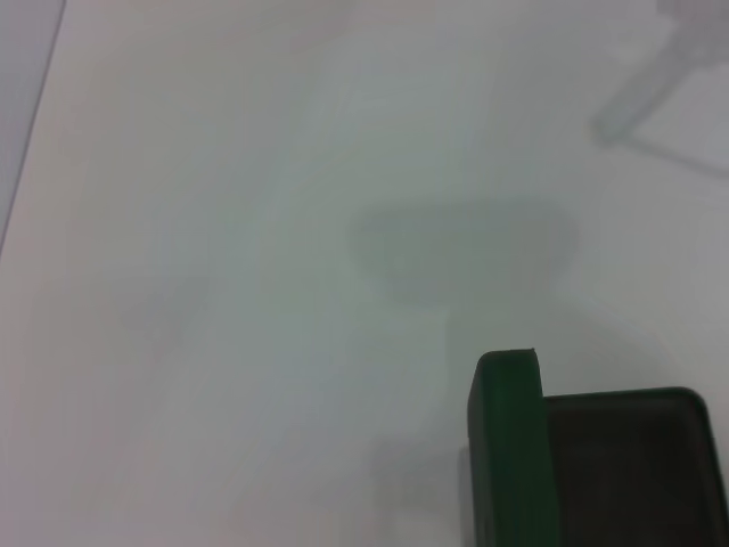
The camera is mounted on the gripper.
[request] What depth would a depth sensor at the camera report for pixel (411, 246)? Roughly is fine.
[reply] 13 in
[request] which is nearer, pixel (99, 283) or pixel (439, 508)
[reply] Pixel (439, 508)
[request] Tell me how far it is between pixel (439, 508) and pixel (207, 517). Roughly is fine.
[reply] 4 in
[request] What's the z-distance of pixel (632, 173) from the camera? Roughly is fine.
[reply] 12 in
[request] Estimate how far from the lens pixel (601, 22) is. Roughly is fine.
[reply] 14 in
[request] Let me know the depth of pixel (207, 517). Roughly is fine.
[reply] 13 in
